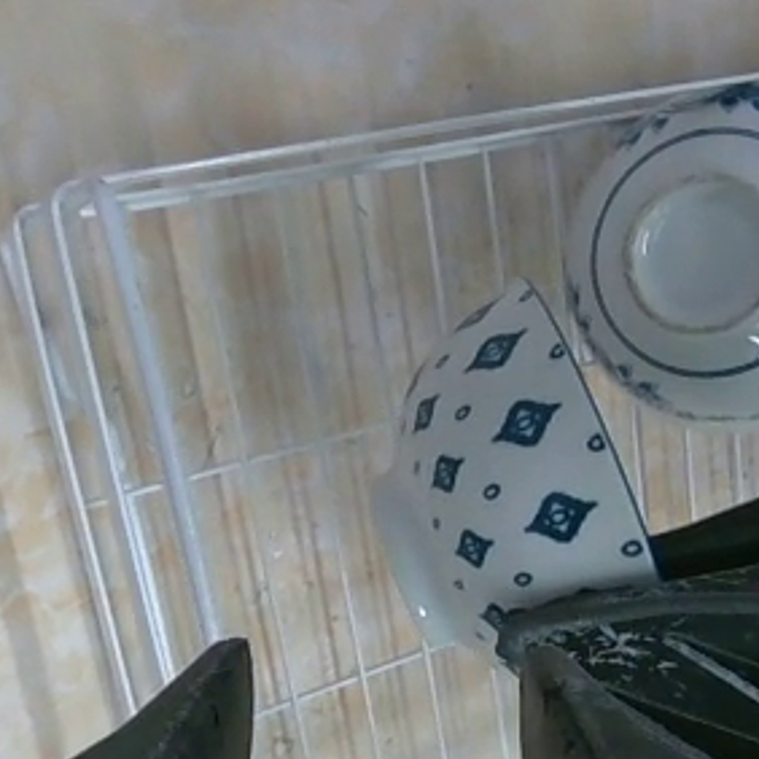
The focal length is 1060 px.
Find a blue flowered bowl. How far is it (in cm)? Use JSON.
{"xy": [510, 512], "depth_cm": 23.0}
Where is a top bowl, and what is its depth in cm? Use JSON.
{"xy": [749, 222], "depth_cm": 30.8}
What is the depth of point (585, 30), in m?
0.414
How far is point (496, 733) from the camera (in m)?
0.461
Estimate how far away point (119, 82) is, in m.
0.338
